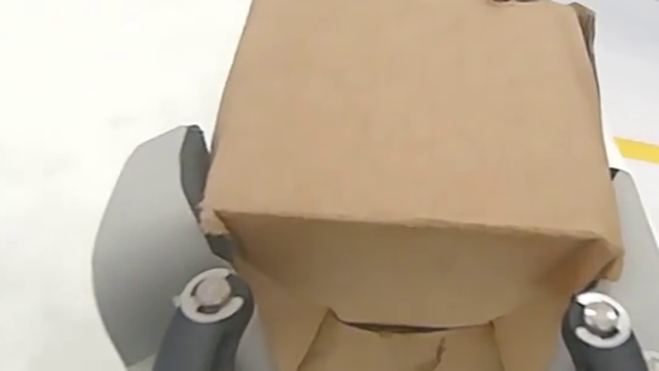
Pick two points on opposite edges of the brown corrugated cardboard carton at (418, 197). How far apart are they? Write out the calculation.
Physical size ≈ 6.6 cm
Edge pixels: (206, 183), (616, 211)
Size in the image = sqrt((616 - 206)^2 + (211 - 183)^2) = 411 px
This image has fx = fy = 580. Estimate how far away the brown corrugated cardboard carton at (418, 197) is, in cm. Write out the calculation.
Depth = focal length * physical size / size in the image = 580 * 6.6 / 411 = 9.3 cm
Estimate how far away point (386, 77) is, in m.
0.109
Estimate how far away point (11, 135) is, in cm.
34.7
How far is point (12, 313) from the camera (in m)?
0.260
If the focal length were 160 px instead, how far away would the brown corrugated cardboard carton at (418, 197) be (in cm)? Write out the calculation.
Depth = focal length * physical size / size in the image = 160 * 6.6 / 411 = 2.6 cm
